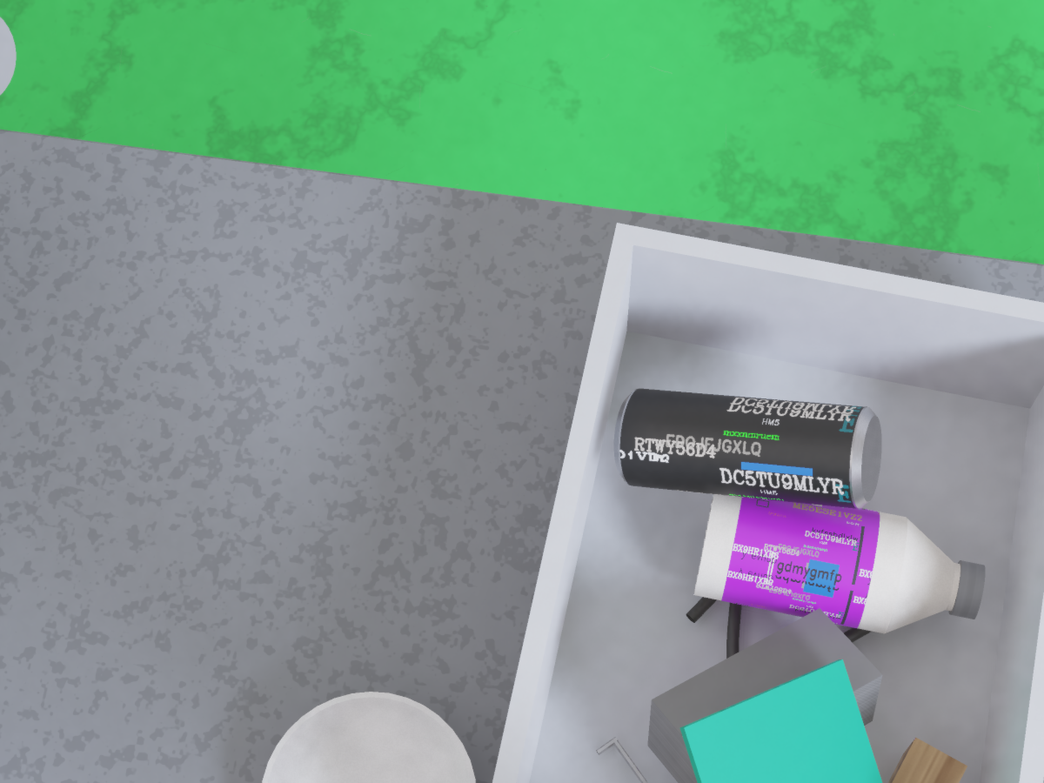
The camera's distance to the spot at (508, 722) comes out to 40 inches.
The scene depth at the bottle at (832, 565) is 43 inches.
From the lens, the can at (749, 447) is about 42 inches away.
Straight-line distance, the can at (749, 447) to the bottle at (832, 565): 3 inches.
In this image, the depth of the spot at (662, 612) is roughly 45 inches.
